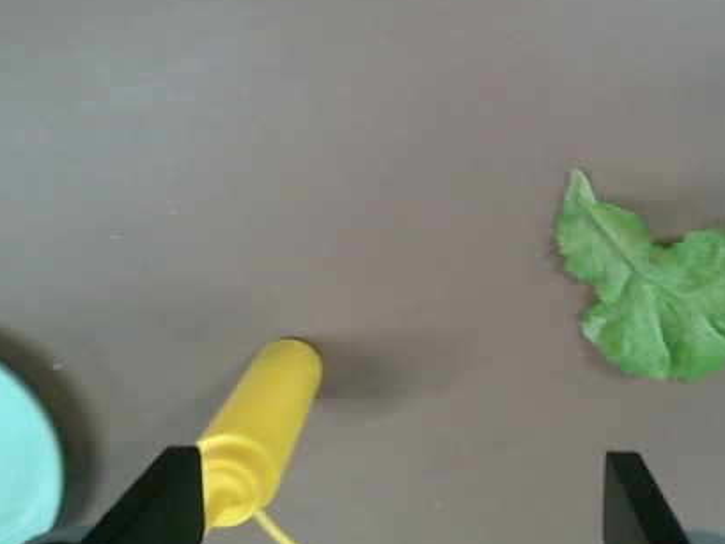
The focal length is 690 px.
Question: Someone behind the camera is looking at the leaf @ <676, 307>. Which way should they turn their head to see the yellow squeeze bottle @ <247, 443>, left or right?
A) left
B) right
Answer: A

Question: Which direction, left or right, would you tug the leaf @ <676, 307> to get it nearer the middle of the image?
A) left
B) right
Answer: A

